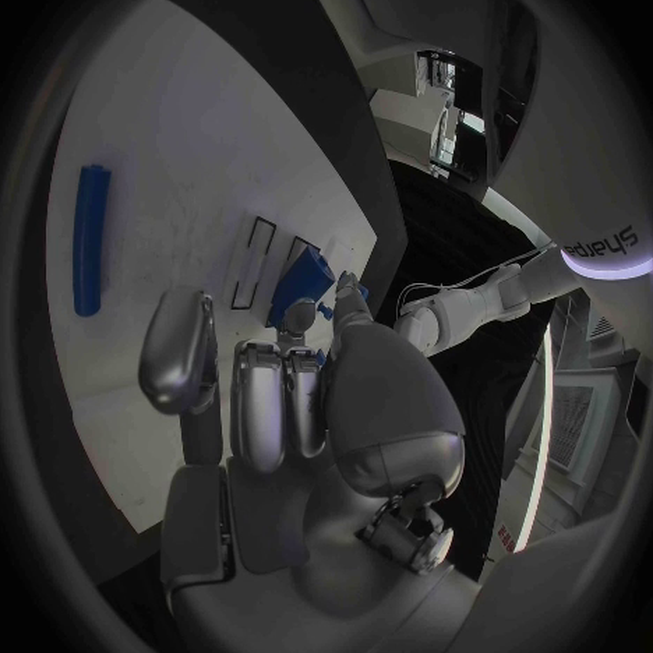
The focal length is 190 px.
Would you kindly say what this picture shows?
A metallic robotic hand reaches over a pale work surface with blue objects on it, seen through a wide-angle camera.
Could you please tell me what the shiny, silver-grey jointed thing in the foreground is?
A robotic hand
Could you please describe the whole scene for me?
A grey robotic hand is held over a white work surface, close to a blue object and some dark rectangular outlines, while a long blue piece lies off to the left. On the right there is a white robot body with dark lettering and a glowing light strip, along with a robotic arm. The view is dim and curved, with dark edges all around.
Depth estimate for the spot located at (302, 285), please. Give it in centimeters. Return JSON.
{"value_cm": 14.7}
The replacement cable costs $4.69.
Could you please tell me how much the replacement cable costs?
$4.69
